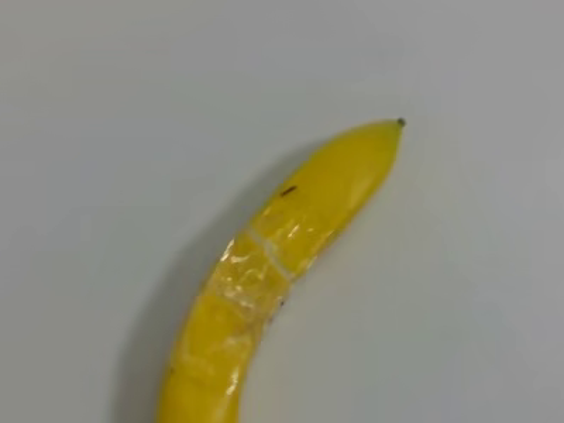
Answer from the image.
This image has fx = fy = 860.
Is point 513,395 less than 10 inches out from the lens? no
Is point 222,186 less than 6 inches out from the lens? no
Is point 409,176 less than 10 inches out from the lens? no
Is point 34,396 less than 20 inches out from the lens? yes
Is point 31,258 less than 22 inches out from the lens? yes
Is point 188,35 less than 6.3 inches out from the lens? no
